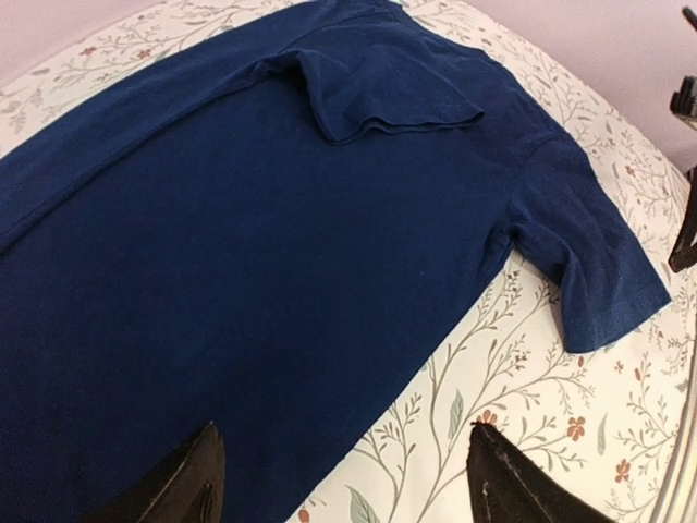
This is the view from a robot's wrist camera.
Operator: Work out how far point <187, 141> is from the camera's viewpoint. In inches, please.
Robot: 9.5in
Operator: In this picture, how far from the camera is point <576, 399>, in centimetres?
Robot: 20.7cm
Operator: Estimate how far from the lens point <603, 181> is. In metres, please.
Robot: 0.324m
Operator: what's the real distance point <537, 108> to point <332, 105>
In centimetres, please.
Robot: 23.7cm
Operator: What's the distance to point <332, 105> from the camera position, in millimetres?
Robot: 276mm
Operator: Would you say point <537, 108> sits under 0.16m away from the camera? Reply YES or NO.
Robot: NO
